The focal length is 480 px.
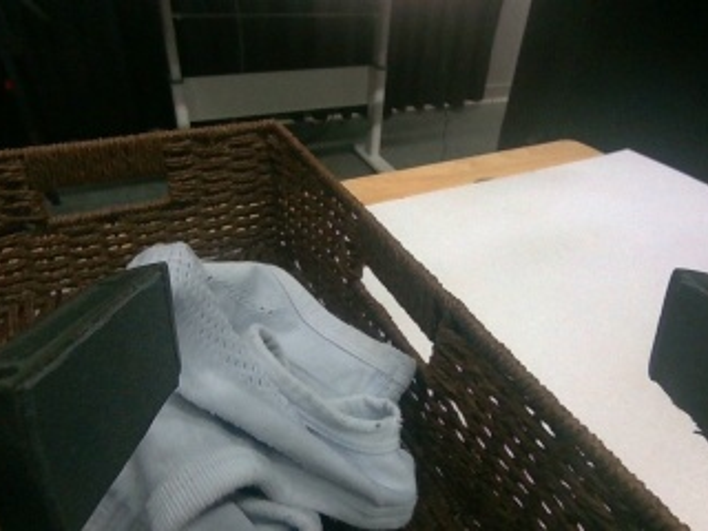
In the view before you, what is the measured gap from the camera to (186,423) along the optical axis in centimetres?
15.2

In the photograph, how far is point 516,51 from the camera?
8.879 ft

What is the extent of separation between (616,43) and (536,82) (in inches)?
12.08

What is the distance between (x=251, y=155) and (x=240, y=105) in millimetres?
1487

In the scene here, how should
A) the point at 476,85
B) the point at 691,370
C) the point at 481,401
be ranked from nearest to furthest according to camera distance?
the point at 691,370, the point at 481,401, the point at 476,85

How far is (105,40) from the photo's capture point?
5.740ft

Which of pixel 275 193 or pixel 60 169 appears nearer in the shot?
pixel 60 169

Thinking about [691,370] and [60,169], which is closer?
[691,370]

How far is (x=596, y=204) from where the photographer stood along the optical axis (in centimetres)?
54.8

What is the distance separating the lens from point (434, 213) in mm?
512

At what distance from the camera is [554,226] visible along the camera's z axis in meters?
0.50

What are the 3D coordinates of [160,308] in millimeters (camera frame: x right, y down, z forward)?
(-33, 7, 84)

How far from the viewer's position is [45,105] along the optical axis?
1809 mm

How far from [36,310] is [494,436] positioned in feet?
1.10

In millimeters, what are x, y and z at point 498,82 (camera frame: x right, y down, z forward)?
(852, -1071, 2787)

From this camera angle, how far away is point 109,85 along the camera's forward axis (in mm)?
1867

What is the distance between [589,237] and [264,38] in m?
1.71

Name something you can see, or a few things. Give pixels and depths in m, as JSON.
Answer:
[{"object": "cloth", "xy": [279, 377], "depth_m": 0.184}]
